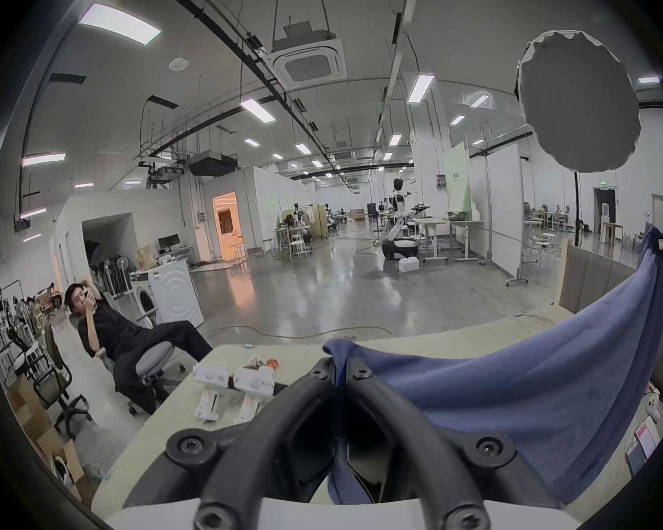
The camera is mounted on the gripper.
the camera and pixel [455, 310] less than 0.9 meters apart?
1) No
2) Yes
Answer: 1
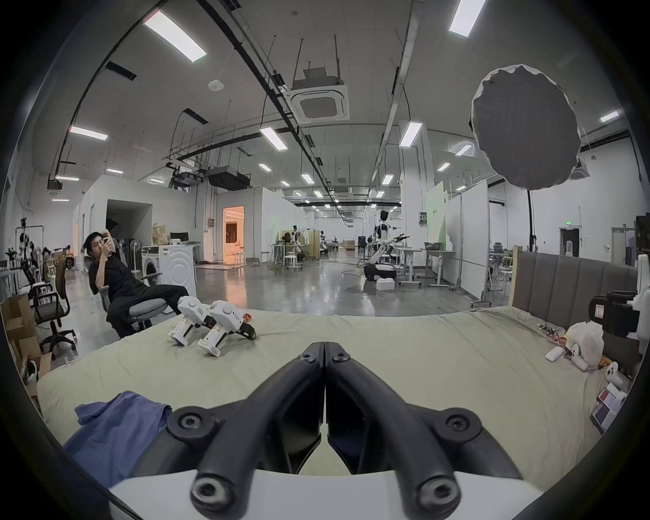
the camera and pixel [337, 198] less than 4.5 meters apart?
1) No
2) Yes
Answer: 1
